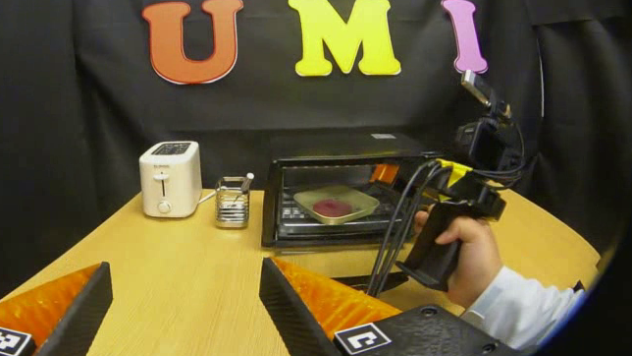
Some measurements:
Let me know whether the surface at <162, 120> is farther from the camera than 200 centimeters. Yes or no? no
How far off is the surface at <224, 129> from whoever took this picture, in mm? 834 millimeters
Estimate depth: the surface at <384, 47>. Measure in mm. 867 millimeters
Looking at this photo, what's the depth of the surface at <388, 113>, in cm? 90.9 centimeters
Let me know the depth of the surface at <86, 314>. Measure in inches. 3.5 inches
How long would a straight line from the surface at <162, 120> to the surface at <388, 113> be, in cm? 66.4 centimeters
